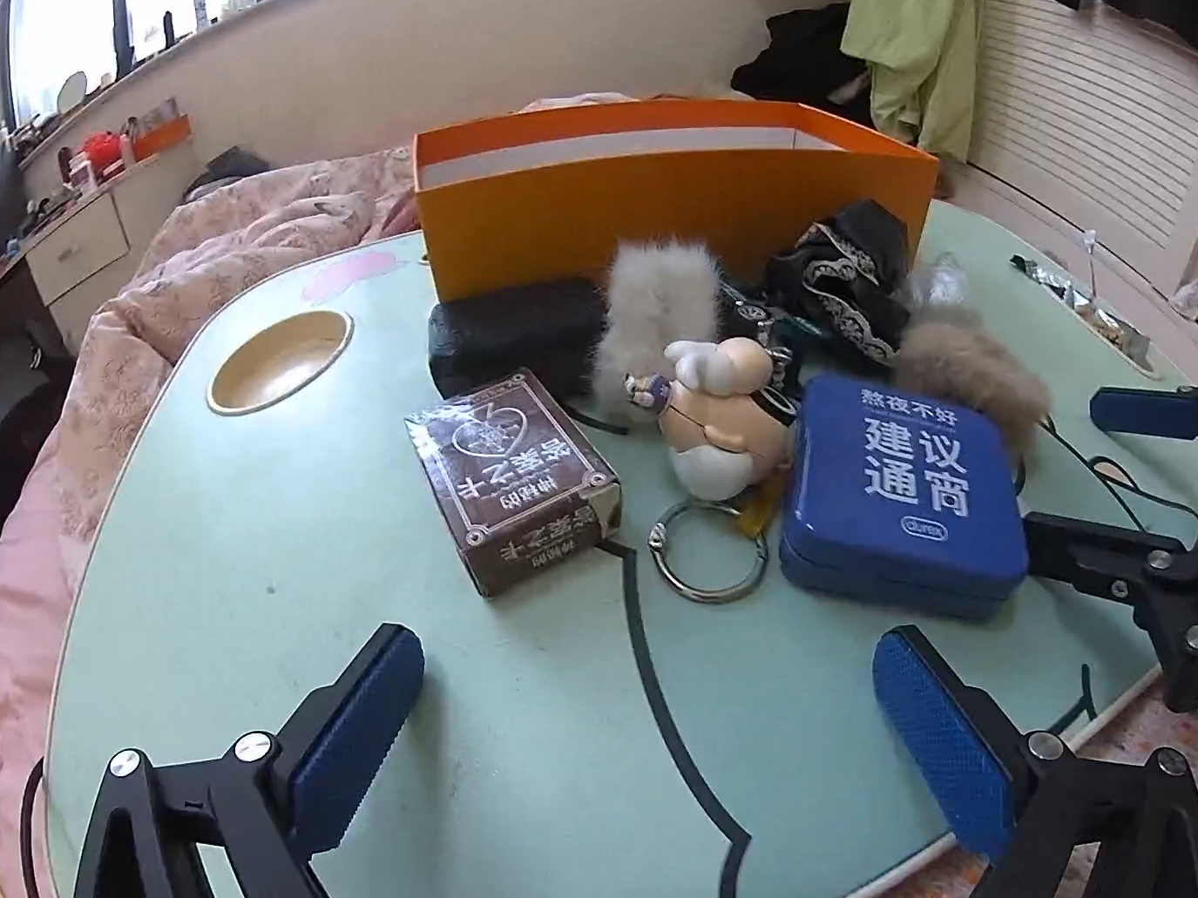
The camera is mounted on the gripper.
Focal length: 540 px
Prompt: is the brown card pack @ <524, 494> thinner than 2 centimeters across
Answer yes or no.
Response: no

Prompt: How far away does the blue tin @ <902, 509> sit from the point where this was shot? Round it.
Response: approximately 11 centimeters

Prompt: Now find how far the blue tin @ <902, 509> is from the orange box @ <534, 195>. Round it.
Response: approximately 15 centimeters

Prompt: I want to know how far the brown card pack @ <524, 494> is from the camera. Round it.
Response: approximately 12 centimeters

